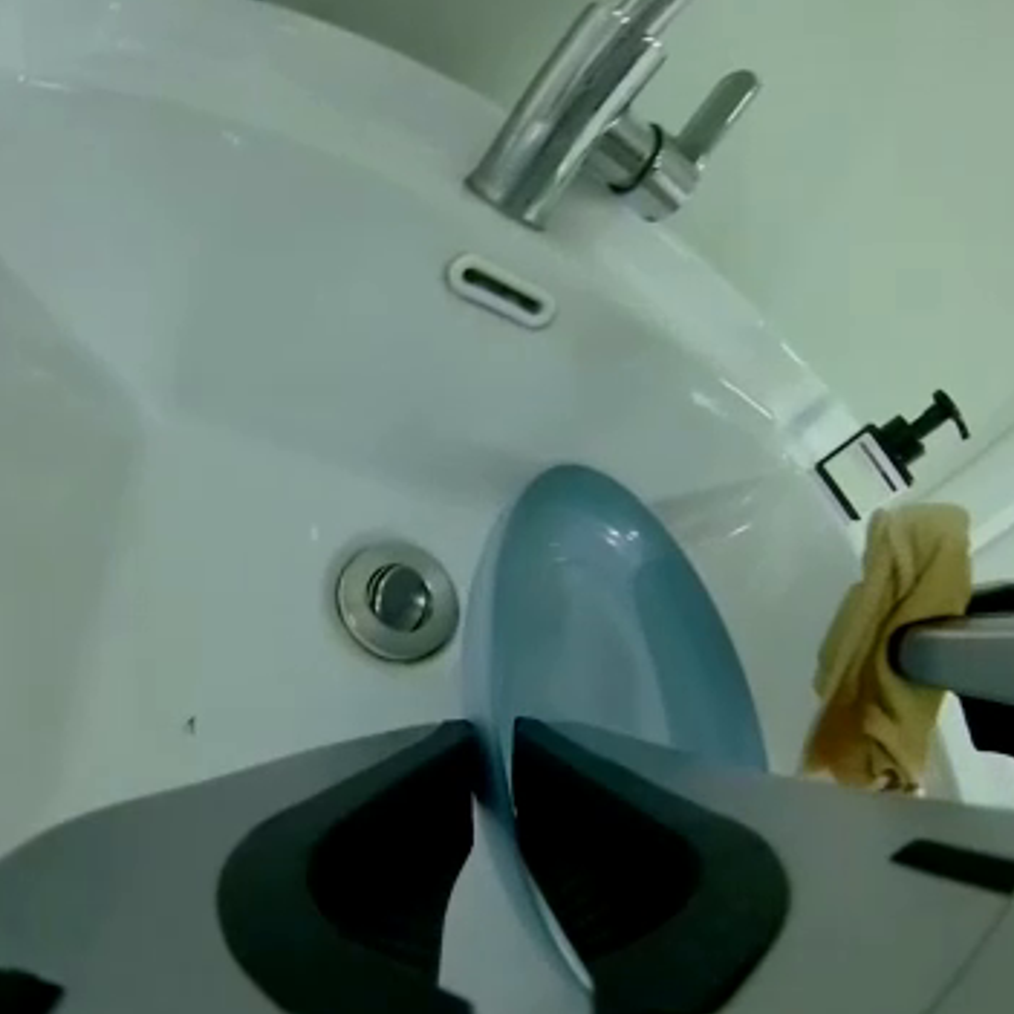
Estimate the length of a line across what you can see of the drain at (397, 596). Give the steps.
True size ~ 5.8 cm
Endpoints: (397, 544), (397, 660)
Apparent size = 660 - 544 = 116 px
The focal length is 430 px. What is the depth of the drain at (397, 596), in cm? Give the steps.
Depth = focal length * true size / apparent size = 430 * 5.8 / 116 = 21.5 cm
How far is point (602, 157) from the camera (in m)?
0.179
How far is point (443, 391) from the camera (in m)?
0.213
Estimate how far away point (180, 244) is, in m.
0.139
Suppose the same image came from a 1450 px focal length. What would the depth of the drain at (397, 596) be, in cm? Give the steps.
Depth = focal length * true size / apparent size = 1450 * 5.8 / 116 = 72.5 cm
